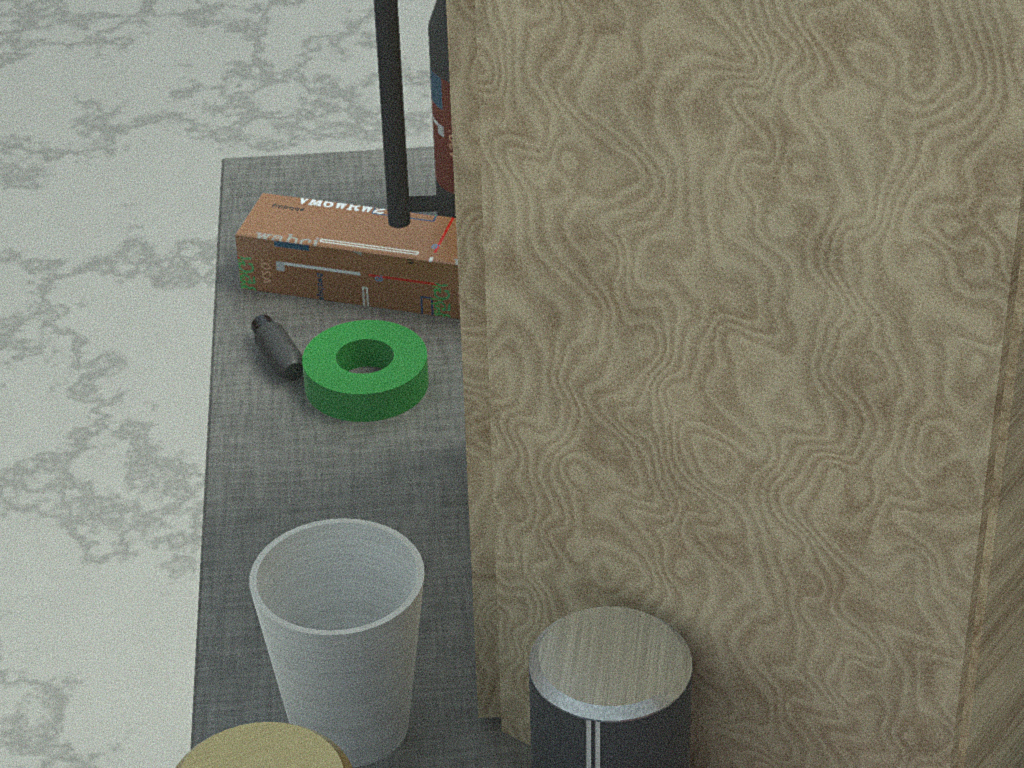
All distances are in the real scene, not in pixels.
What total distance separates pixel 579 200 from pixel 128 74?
2.46m

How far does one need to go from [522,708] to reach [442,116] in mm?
416

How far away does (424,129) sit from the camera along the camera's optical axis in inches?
123.02

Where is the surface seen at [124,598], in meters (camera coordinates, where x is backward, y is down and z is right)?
(-2.406, 0.217, -0.392)

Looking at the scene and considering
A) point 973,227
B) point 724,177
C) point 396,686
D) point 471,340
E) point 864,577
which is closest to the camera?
point 973,227

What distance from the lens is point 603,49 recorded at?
0.84m

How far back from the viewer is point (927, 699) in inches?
35.91

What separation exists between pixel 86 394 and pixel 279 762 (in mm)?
1797

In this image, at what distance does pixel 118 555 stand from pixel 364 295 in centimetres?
116.4

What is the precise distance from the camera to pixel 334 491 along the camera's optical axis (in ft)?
4.06

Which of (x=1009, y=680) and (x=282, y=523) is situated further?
(x=282, y=523)

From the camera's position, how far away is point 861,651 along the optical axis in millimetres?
921

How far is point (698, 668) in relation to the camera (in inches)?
38.83

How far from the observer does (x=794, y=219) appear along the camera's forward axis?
2.721 ft

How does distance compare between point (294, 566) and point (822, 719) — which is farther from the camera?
point (294, 566)

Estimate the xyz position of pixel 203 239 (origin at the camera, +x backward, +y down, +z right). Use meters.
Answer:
(-2.928, -0.178, -0.380)

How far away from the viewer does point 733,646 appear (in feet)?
3.17
